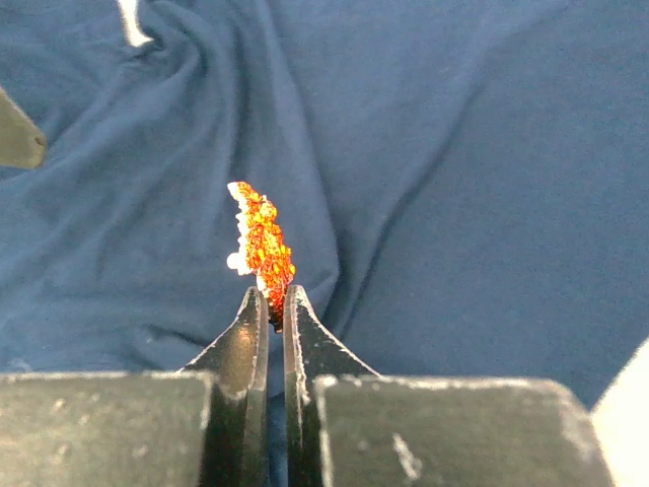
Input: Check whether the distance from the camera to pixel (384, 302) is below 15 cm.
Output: nope
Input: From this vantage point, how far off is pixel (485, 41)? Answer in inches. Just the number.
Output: 12.7
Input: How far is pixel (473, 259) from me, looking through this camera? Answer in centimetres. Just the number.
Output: 26.8
